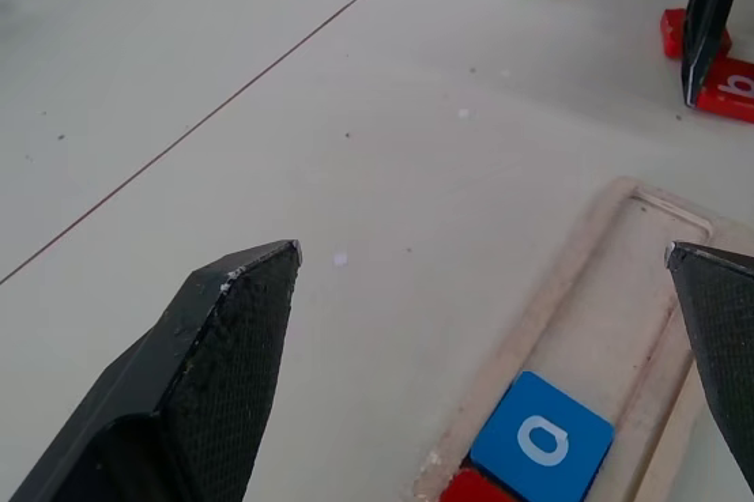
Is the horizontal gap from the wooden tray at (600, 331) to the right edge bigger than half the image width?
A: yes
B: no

B

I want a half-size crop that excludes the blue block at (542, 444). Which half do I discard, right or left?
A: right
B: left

A

